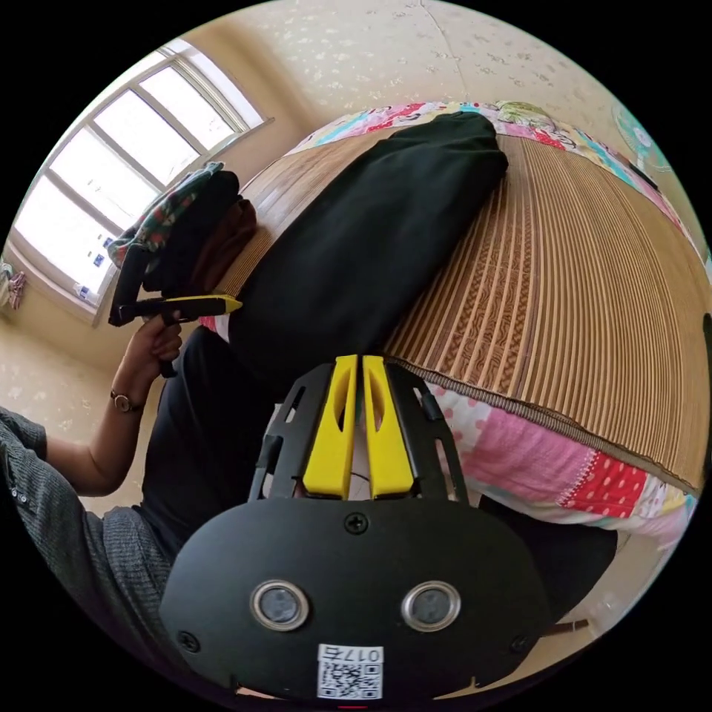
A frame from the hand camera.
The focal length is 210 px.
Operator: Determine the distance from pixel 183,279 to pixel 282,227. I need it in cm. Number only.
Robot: 27
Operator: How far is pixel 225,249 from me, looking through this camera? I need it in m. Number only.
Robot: 0.40
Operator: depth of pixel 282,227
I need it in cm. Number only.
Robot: 39
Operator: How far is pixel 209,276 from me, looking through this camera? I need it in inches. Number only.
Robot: 16
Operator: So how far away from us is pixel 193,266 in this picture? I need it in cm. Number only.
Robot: 36
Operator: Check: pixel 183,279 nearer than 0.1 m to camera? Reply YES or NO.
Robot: NO
